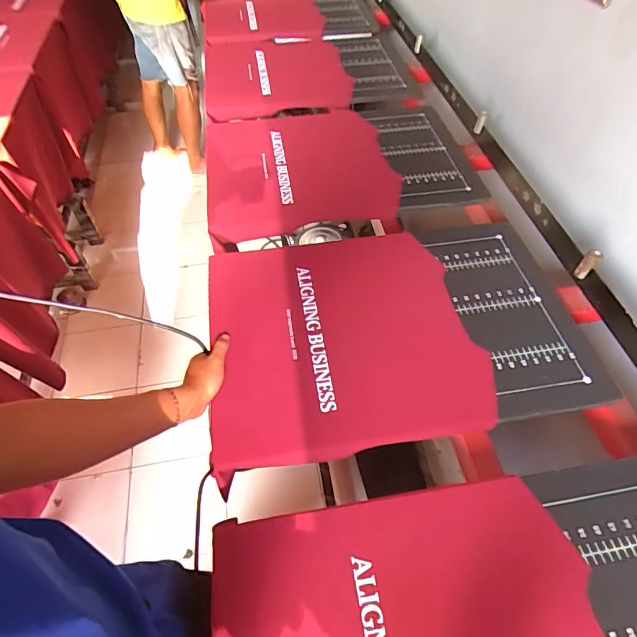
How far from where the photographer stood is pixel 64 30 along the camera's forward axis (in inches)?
83.51

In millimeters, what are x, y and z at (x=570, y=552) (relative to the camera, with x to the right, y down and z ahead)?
(295, 274, 504)

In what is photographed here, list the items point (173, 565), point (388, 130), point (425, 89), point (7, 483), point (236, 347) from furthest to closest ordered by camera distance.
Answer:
point (425, 89) → point (388, 130) → point (236, 347) → point (173, 565) → point (7, 483)

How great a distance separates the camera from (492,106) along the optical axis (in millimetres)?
1202

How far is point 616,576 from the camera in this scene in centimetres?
49.8

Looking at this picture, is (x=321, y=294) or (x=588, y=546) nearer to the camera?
(x=588, y=546)

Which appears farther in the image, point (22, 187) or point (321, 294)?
point (22, 187)

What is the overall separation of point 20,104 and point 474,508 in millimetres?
1762

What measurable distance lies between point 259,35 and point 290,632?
74.78 inches

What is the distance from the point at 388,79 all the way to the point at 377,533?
1.286 metres

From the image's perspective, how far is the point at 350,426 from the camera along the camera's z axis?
610mm

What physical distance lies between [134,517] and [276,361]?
1.158 m

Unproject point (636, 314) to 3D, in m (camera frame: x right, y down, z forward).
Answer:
(0.651, -0.008, 0.880)

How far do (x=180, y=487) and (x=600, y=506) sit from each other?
4.400ft

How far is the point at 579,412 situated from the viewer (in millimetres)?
647

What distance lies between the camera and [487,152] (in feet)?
3.539

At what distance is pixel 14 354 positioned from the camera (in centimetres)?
102.4

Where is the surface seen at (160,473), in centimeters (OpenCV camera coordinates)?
(-56.0, 54.9, 152.4)

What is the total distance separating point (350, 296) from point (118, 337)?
5.404ft

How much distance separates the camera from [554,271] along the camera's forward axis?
1.047m

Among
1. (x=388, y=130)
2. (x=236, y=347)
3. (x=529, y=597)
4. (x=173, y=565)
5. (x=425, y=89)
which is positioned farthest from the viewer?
(x=425, y=89)

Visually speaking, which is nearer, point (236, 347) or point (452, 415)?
point (452, 415)

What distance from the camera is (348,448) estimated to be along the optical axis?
0.595 m
